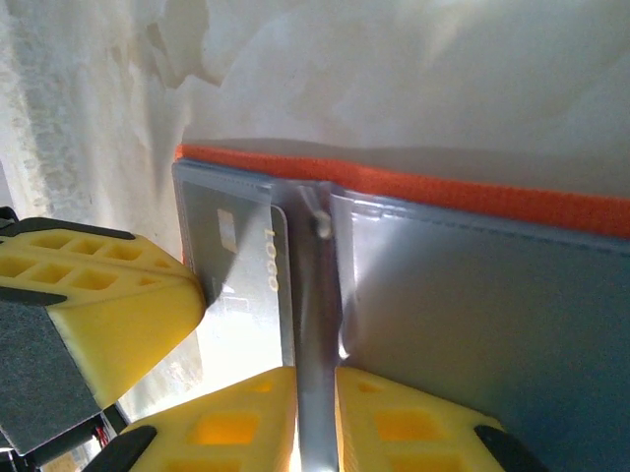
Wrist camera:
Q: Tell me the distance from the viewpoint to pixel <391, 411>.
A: 0.070 m
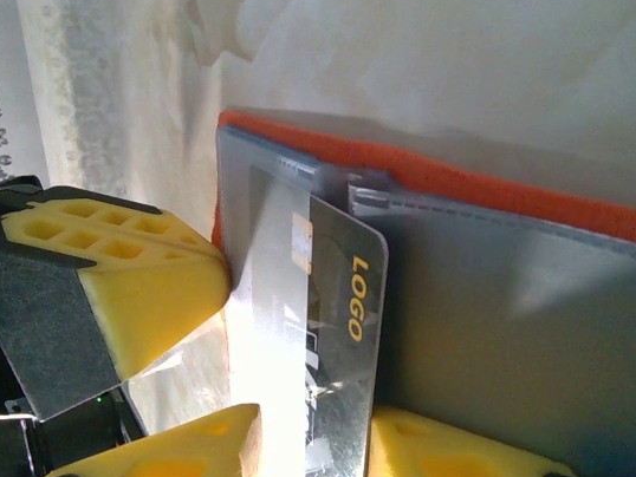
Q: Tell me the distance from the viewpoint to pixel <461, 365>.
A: 0.079 m
